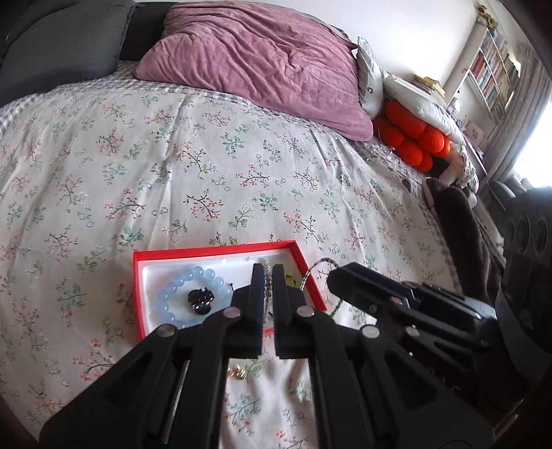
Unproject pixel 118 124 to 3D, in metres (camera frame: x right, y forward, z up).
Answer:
(-0.267, 0.287, 0.169)

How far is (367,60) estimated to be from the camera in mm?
638

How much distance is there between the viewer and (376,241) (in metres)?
0.384

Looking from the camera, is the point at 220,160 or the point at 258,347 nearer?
the point at 258,347

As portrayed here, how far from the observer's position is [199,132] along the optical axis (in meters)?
0.344

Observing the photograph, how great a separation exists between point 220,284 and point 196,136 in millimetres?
264

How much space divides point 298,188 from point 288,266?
19.0cm

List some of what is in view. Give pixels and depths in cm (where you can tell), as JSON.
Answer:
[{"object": "black charm", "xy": [200, 299], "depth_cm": 16.7}, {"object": "orange cushion", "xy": [414, 135], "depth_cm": 67.5}, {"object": "red box", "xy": [221, 251], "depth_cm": 21.0}, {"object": "purple pillow", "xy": [255, 59], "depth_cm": 48.7}, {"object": "clear bead chain", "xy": [268, 282]}, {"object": "pale blue bead bracelet", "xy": [171, 294]}]

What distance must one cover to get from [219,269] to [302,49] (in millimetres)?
706

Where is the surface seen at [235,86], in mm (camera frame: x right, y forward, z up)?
(-86, 500, 360)

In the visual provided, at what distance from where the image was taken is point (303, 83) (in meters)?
0.557

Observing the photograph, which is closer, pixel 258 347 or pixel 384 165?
pixel 258 347

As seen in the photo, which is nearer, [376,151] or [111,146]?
[111,146]

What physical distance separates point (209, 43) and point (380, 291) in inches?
25.70

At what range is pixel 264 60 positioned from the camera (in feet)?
1.625

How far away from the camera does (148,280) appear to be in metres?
0.168

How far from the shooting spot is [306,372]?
194 mm

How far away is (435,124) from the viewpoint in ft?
1.884
